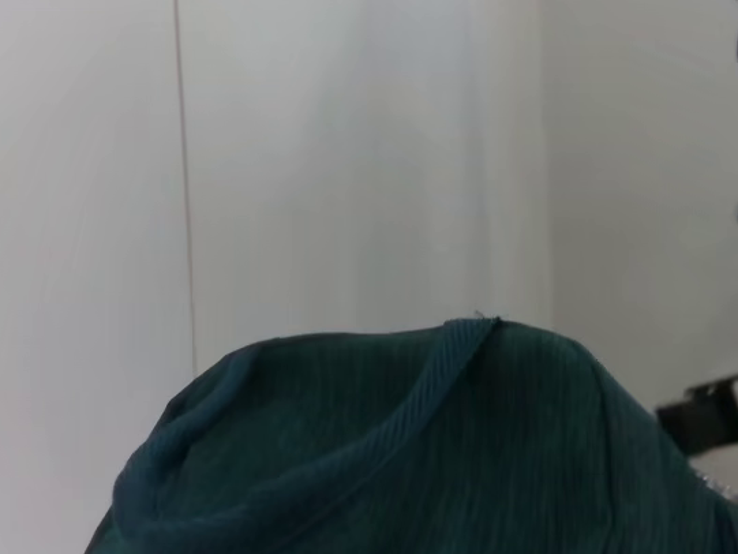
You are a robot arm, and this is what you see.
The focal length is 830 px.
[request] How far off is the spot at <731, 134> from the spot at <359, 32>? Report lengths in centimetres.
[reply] 83.4 cm
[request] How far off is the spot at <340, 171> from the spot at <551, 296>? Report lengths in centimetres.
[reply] 84.0 cm
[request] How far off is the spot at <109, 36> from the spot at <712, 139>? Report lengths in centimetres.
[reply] 120.2 cm
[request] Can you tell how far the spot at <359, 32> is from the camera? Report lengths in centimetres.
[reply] 96.7 cm
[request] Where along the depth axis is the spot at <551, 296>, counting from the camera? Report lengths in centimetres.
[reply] 163.0 cm
